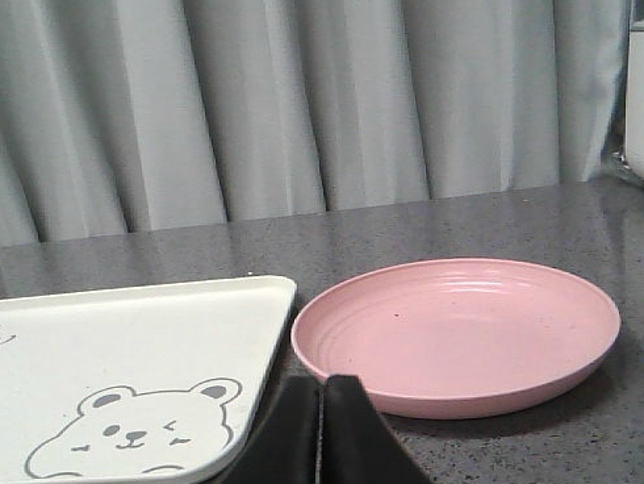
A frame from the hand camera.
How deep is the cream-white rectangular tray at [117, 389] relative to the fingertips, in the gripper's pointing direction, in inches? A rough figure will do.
11 inches
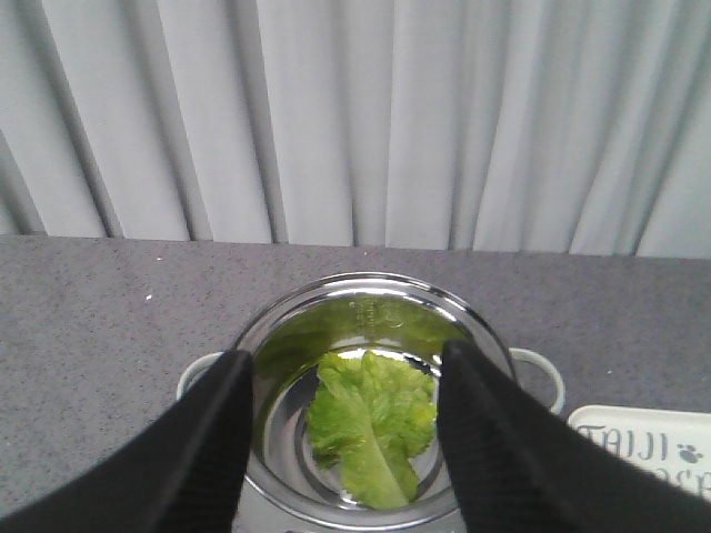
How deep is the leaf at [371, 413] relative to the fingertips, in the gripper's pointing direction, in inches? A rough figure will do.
11 inches
